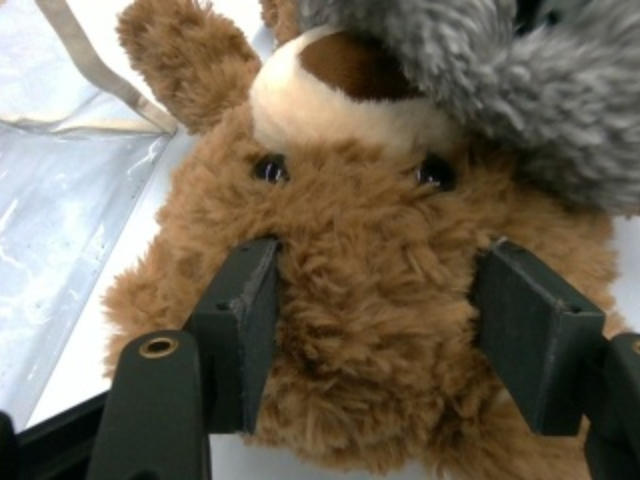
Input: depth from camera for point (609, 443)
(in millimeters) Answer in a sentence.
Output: The camera is separated from point (609, 443) by 60 mm.
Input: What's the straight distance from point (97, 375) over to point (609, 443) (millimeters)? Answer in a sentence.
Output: The estimated distance from point (609, 443) to point (97, 375) is 199 mm.
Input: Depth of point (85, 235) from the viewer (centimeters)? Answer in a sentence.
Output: Point (85, 235) sits 23.9 cm from the camera.
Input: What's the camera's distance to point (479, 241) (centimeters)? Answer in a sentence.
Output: In this image, the depth of point (479, 241) is roughly 9.2 cm.
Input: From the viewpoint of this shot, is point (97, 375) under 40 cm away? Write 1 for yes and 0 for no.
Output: 1
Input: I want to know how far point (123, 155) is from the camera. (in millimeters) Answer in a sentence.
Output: The camera is separated from point (123, 155) by 268 mm.
